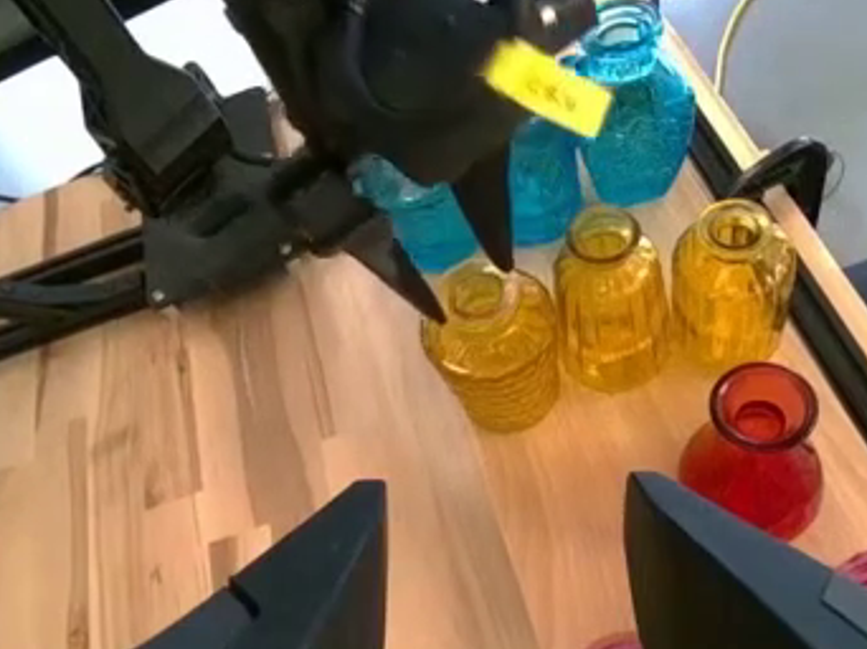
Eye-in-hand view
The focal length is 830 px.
which way does the yellow vase located at (607,267) need to move to get to the red vase located at (749,467)? left or right? Answer: Right
To bring the yellow tag to the amber vase located at (731,254), should the robot move it toward the left or the right side of the image? Answer: Right
In comparison to the yellow vase located at (607,267), how is the yellow tag placed relative to the camera: farther or closer? Answer: Closer
